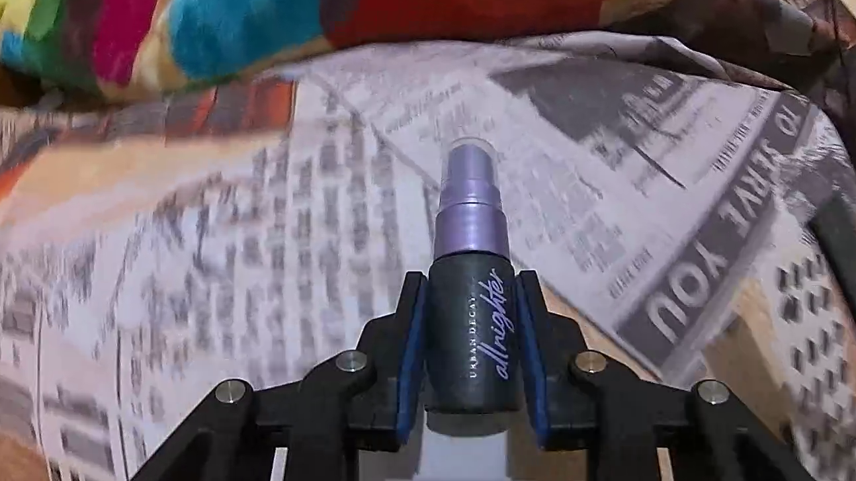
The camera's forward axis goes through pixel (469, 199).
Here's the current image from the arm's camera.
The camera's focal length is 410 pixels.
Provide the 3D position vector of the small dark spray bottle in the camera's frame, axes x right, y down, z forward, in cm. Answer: (0.0, 4.2, 9.0)
